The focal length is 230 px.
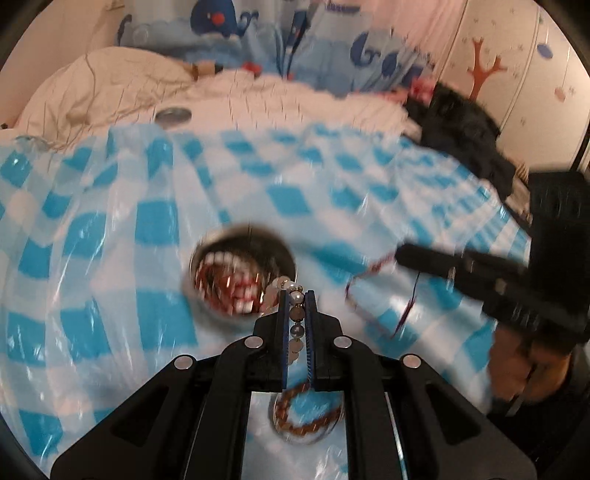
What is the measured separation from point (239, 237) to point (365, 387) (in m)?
0.20

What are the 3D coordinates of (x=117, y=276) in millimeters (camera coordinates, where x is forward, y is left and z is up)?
(161, 163, -34)

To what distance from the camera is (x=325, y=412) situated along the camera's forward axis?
162 mm

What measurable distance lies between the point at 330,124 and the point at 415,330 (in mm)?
530

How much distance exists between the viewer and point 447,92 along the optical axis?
723mm

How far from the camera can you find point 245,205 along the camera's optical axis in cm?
28.4

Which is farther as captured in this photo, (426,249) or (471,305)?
(471,305)

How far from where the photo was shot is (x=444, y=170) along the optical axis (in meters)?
0.65

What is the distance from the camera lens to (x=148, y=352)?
14.6 cm

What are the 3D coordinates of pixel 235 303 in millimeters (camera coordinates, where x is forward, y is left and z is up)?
(201, 54, -59)

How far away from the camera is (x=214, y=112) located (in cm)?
53.2

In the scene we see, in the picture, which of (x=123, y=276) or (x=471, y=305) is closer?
(x=123, y=276)

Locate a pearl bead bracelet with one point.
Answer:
(296, 314)

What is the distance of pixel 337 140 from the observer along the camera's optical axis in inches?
19.80

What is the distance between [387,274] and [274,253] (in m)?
0.14

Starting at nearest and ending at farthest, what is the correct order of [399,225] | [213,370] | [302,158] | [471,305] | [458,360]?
1. [213,370]
2. [458,360]
3. [471,305]
4. [399,225]
5. [302,158]

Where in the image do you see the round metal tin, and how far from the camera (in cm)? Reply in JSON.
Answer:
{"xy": [242, 275], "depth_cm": 22.7}

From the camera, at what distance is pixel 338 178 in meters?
0.41

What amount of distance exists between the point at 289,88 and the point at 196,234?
31.46 inches
